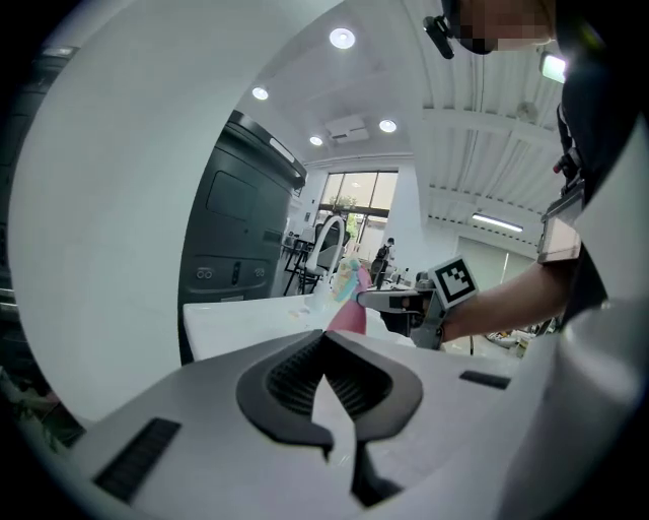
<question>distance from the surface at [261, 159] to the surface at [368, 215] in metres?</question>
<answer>5.47 m</answer>
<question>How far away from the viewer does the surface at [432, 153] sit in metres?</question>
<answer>1.69 m</answer>
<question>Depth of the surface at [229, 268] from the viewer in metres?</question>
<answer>0.47 m</answer>
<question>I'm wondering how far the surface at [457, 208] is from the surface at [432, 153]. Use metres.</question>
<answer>1.89 m</answer>
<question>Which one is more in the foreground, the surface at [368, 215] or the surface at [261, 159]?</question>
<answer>the surface at [261, 159]</answer>
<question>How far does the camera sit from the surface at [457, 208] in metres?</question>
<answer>2.76 m</answer>
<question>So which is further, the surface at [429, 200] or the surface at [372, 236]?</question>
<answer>the surface at [372, 236]</answer>
